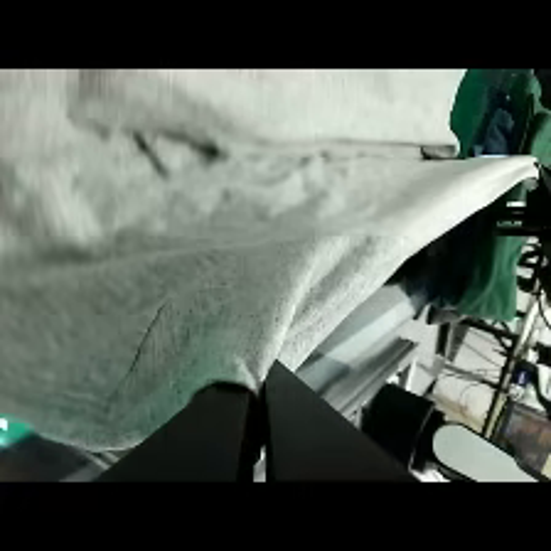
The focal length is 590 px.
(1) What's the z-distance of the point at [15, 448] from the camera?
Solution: About 31.5 cm from the camera.
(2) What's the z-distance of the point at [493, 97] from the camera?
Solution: About 81.8 cm from the camera.
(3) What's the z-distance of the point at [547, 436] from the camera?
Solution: About 285.1 cm from the camera.
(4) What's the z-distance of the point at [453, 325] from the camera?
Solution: About 116.2 cm from the camera.
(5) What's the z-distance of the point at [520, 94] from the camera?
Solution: About 82.2 cm from the camera.
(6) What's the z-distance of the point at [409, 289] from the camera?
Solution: About 83.3 cm from the camera.
